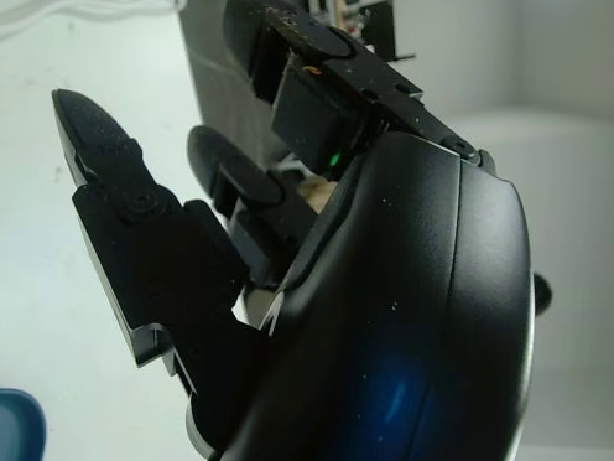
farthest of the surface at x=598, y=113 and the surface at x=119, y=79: the surface at x=598, y=113
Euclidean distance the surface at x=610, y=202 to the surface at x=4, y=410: 324 centimetres
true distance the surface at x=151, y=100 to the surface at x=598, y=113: 308 centimetres
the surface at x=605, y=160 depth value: 255 centimetres
